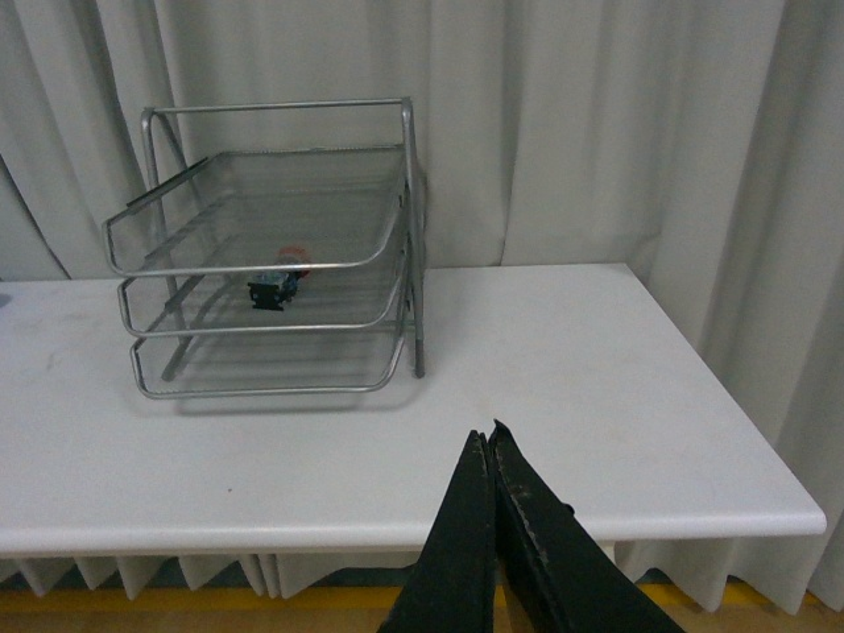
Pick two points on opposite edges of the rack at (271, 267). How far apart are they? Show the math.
Physical size ≈ 28.9 cm
Opposite edges: (106, 255), (423, 243)
Apparent size = √((423 − 106)² + (255 − 243)²) = 317 px
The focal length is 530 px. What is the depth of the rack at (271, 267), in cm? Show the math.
Distance = focal length × physical size / apparent size = 530 × 28.9 / 317 = 48.3 cm
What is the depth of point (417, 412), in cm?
51.7
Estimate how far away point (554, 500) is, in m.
0.077
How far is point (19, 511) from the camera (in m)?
0.424
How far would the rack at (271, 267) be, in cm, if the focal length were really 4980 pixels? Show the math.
Distance = focal length × physical size / apparent size = 4980 × 28.9 / 317 = 454.0 cm
